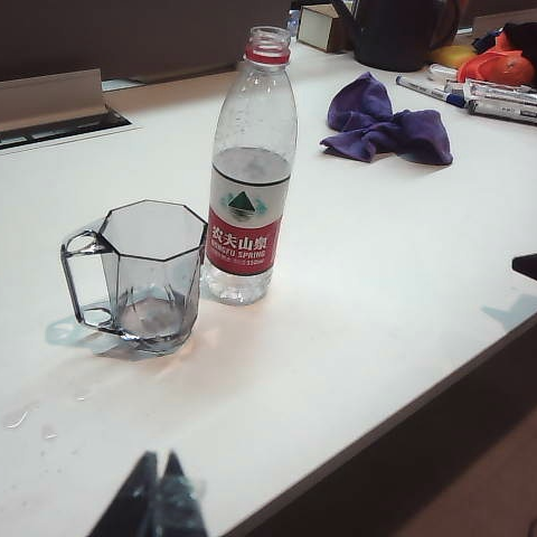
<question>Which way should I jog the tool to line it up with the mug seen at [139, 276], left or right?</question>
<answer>Left, that's it.</answer>
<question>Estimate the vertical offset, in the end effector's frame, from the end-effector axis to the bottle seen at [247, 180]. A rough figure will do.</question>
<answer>Go 5 centimeters down.</answer>
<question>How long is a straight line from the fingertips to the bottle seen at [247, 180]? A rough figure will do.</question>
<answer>It measures 31 centimeters.</answer>
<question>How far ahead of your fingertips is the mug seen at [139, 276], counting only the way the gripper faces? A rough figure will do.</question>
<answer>Roughly 24 centimeters ahead of the tips.</answer>
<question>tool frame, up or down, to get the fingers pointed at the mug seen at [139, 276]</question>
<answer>The gripper should go down.</answer>
